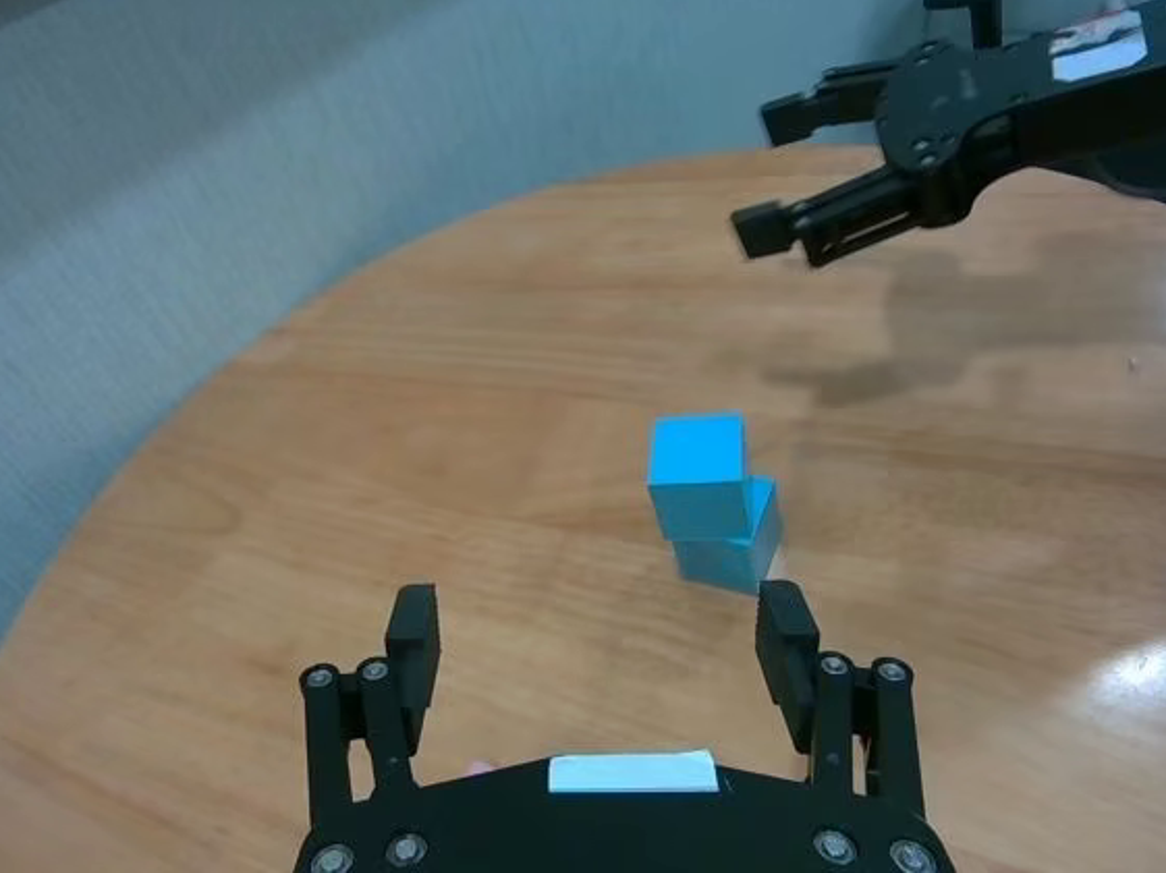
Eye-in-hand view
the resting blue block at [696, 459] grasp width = 31 mm
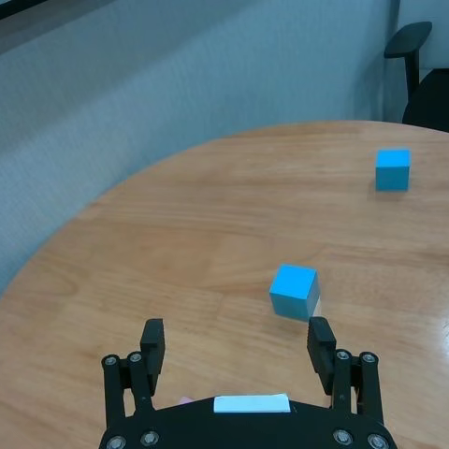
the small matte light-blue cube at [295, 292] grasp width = 39 mm
